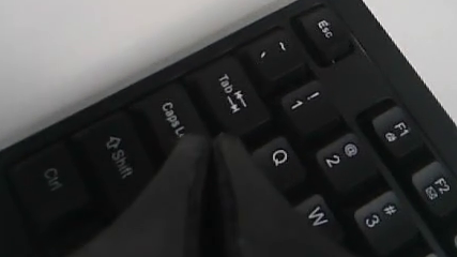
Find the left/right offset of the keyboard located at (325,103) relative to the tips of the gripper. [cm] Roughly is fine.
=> right 4 cm
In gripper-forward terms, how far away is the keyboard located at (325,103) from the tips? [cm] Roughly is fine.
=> 5 cm
